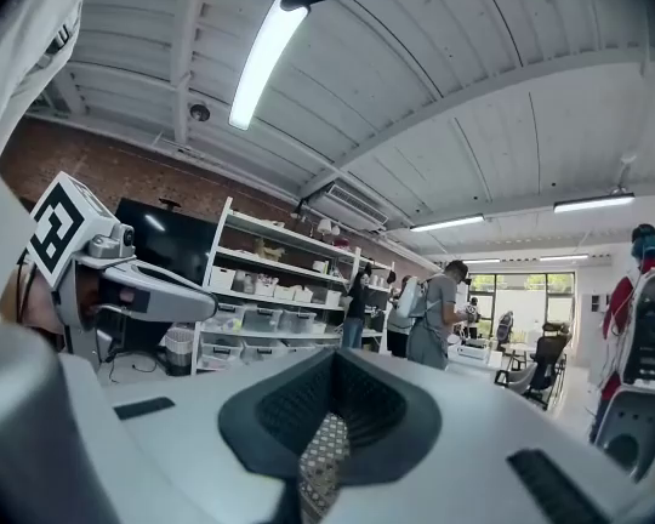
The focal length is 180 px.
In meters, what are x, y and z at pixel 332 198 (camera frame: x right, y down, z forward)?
(0.077, -0.940, 2.589)

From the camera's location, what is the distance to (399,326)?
2503 millimetres

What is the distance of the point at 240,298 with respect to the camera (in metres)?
2.12

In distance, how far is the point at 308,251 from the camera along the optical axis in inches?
119.60

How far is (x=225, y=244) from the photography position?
2.28 metres

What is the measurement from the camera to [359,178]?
2539 mm

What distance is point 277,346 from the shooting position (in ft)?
6.56

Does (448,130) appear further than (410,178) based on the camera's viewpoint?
No

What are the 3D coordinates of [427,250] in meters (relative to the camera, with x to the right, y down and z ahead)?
(2.741, -0.314, 4.576)

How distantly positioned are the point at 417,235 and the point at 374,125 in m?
3.14

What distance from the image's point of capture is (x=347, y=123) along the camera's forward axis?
1.60 metres

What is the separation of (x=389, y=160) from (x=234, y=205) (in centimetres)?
221.9

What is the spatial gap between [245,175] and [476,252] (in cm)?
509.5

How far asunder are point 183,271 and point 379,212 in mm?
2916

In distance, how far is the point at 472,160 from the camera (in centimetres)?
157.0

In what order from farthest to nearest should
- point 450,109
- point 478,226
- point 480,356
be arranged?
point 478,226 → point 480,356 → point 450,109

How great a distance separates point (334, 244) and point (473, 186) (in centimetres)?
225.4

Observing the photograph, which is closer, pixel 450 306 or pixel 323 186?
pixel 450 306

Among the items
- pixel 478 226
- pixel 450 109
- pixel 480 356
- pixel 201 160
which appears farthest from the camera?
pixel 478 226

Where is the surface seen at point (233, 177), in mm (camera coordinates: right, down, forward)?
(-1388, -1230, 2376)

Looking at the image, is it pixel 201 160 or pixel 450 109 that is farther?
pixel 201 160

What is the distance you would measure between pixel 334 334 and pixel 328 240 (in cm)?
147.1

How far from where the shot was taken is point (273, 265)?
2101 millimetres
